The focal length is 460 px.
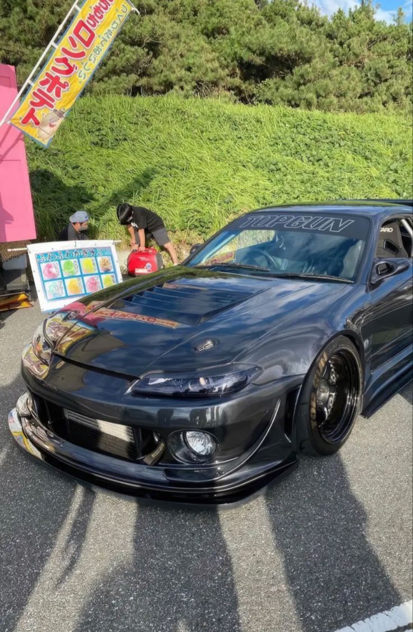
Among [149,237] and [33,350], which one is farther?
[149,237]

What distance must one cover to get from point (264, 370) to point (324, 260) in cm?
131

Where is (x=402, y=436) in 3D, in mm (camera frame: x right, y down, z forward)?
(1263, 777, 2984)

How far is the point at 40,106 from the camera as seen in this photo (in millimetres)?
5867

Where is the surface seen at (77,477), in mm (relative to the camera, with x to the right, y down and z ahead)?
(-618, 776, 2217)

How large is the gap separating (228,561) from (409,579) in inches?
29.3

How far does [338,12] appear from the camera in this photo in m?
19.5

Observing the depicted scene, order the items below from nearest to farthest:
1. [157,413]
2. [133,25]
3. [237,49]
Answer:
1. [157,413]
2. [133,25]
3. [237,49]

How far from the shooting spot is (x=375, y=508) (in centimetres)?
231

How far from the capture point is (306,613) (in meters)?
1.72

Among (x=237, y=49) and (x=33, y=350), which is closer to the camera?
(x=33, y=350)

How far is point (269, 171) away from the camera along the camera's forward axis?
38.0 ft

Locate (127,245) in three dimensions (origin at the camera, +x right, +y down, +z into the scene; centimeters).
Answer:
(-141, -125, 820)

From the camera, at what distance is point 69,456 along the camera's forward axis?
2.23m

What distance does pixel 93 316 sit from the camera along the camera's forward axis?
2.67 meters

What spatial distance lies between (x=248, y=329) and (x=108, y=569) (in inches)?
48.9

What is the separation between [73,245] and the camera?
5.46 meters

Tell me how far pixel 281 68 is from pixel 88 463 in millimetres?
17892

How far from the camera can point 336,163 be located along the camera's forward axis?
503 inches

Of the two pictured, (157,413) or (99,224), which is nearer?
(157,413)

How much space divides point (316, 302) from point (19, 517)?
189 centimetres

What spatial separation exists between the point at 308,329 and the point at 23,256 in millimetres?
4483

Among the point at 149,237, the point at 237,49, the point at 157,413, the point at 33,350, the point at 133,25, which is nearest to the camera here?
the point at 157,413
